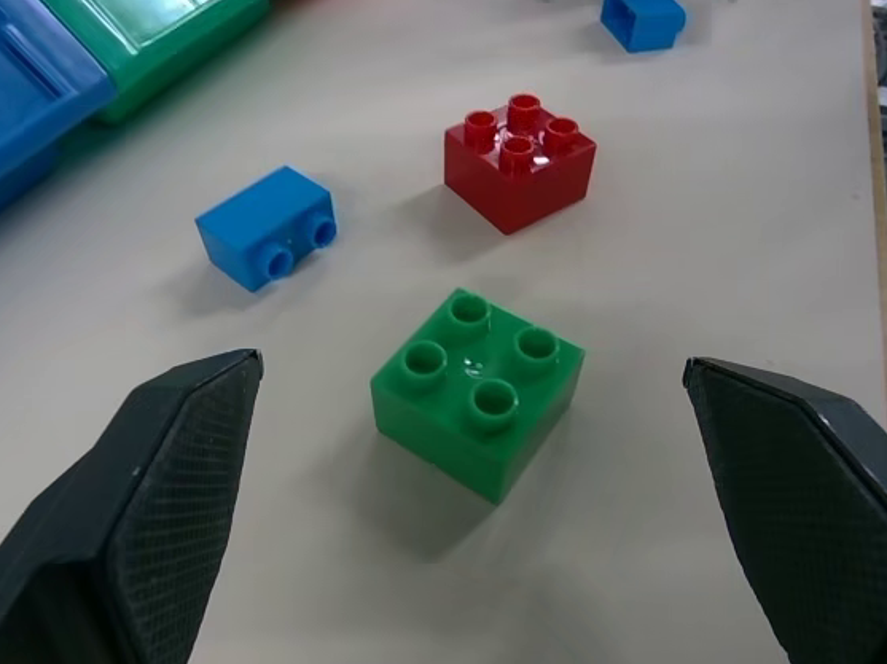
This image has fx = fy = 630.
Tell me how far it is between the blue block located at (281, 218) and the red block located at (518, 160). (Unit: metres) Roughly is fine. approximately 0.06 metres
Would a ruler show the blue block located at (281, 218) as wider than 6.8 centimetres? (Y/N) N
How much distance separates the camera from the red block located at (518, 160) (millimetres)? approximately 165 millimetres
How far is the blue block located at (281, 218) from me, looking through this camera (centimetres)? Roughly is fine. approximately 16 centimetres
